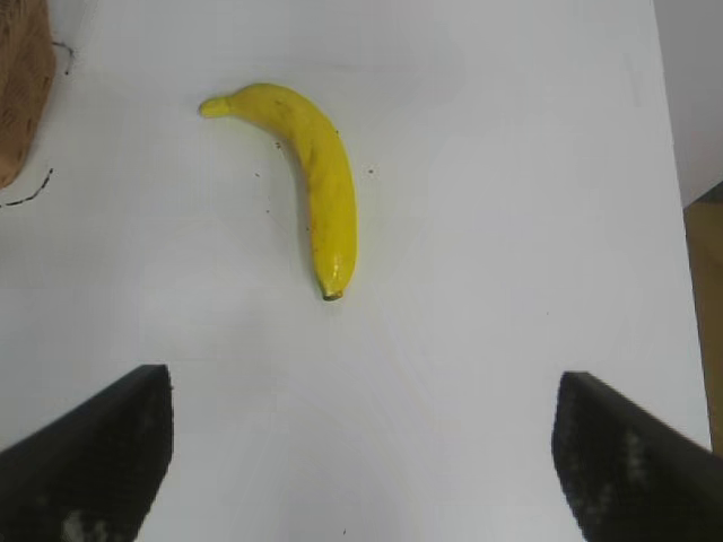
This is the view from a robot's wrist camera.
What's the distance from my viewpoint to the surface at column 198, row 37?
Somewhere near 48.7 cm.
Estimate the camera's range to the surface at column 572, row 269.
Approximately 41.9 cm.
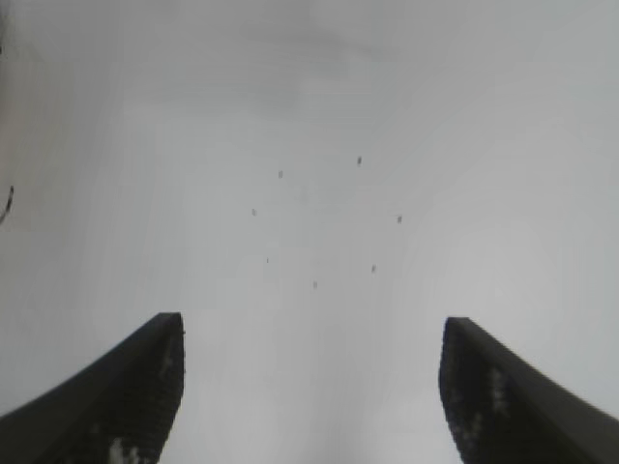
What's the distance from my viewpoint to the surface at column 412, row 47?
Somewhere near 27.6 cm.
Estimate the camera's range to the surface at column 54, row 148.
Approximately 30.3 cm.
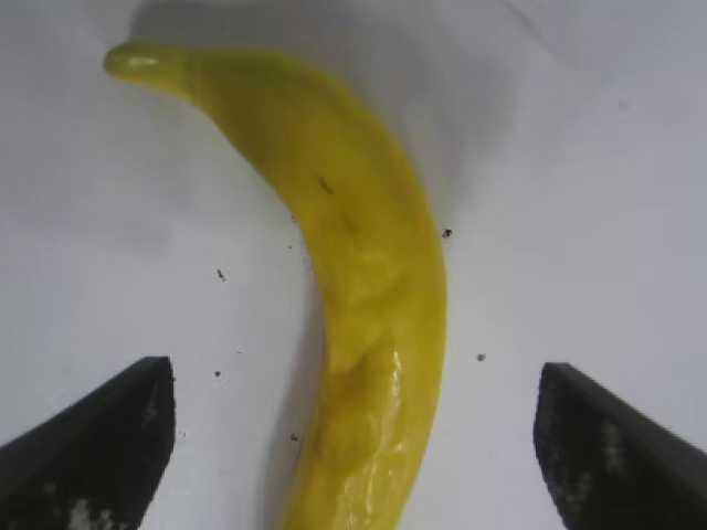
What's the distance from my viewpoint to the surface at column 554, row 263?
Somewhere near 18.2 cm.
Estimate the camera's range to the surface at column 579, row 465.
Approximately 10.3 cm.
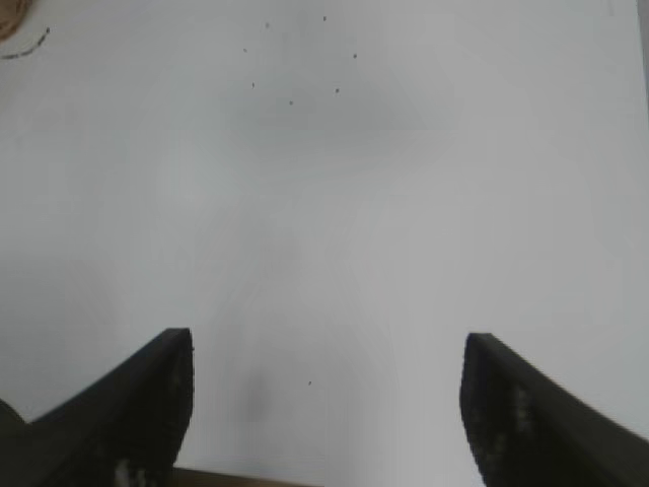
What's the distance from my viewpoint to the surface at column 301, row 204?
Somewhere near 34.9 cm.
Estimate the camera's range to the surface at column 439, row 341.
Approximately 32.1 cm.
